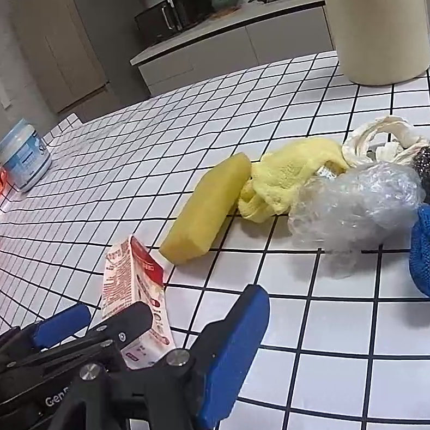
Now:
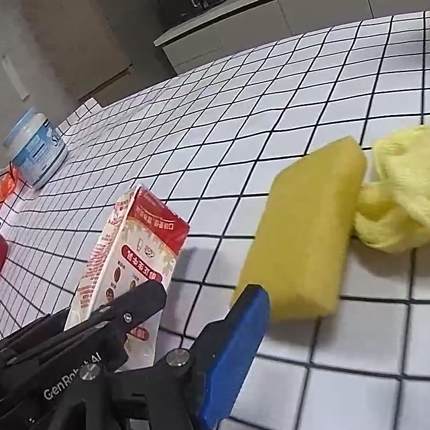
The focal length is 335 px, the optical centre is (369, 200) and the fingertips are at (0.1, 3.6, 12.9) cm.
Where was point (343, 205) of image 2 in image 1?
[226, 193]
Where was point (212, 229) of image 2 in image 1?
[161, 214]
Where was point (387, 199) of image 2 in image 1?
[252, 187]
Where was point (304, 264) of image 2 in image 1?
[189, 227]
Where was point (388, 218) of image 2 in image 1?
[253, 200]
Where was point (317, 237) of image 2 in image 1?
[201, 212]
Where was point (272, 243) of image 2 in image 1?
[182, 219]
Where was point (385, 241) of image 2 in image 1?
[250, 213]
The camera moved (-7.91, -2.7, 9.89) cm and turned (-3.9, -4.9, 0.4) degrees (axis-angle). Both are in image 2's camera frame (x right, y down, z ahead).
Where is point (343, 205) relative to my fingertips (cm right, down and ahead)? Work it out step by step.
In image 1: (226, 193)
Lens distortion: too large to triangulate
Depth by eye: about 16.7 cm
Right of the camera = (x - centre x) * depth / focal length = (343 - 369) * 16.7 / 335 = -1.3 cm
Down from the camera = (y - centre y) * depth / focal length = (205 - 200) * 16.7 / 335 = 0.2 cm
From the fingertips = (right, down, depth) - fingertips = (-1.3, 0.2, 16.7) - (0.1, 3.6, 12.9) = (-1.4, -3.4, 3.8) cm
Would closing now pinch that exact spot? no
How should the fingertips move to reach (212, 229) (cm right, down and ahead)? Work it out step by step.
In image 1: (161, 214)
Lens distortion: significant, but it mostly cancels in the depth
Without the rotation = (161, 214) rotated by (3.9, 4.9, -0.4) degrees = (199, 192)
Shift in y = 192 - 229 = -37 px
Pixels from centre = 192 - 200 = -8 px
Depth = (focal length * move down - pixels from centre * move ahead) / shift = (335 * (-2.7) - (-8) * 9.89) / (-37) = (-904.5 - (-79.12)) / (-37) = -825.38 / (-37) = 22.3 cm
Right of the camera: about -11.3 cm
Down from the camera: about 2.1 cm
From the fingertips = (right, down, depth) - fingertips = (-11.3, 2.1, 22.3) - (0.1, 3.6, 12.9) = (-11.4, -1.5, 9.4) cm
Would closing now pinch that exact spot? no
